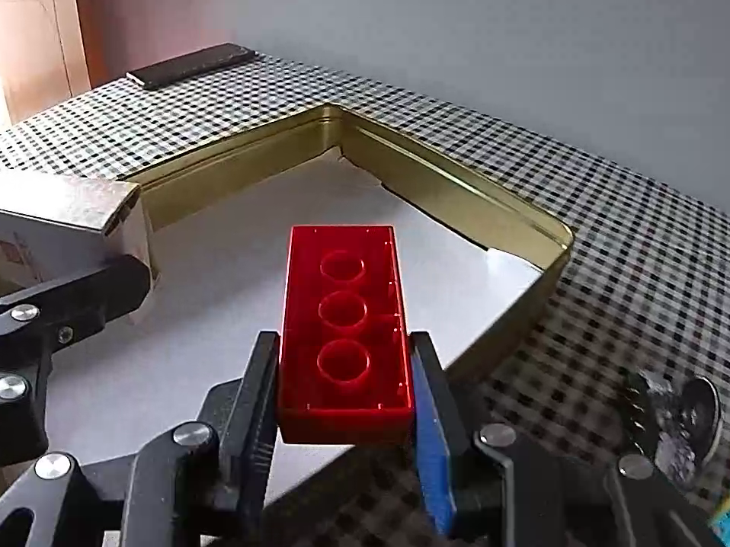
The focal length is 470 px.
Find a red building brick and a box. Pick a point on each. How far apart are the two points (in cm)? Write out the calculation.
Red building brick: at (344, 333), depth ~ 11.3 cm
Box: at (61, 226), depth ~ 12.8 cm
Offset across the image ~ 9.2 cm
Depth offset = 12.8 - 11.3 = 1.5 cm
Distance = sqrt(offset across the image**2 + depth offset**2) = sqrt(9.2**2 + 1.5**2) = 9.3 cm
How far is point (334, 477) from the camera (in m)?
0.13
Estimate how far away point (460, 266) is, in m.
0.26
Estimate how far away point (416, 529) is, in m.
0.15
